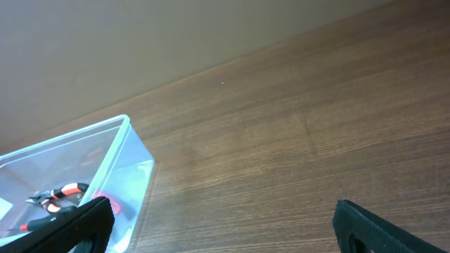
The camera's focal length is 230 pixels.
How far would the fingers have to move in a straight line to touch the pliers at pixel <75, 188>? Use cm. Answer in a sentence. From the fingertips, the distance to the pliers at pixel <75, 188> comes to 41.6 cm.
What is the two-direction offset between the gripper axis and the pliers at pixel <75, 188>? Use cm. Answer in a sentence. The alignment correction needed for the pliers at pixel <75, 188> in the tool frame is 26.6 cm to the left and 20.0 cm down.
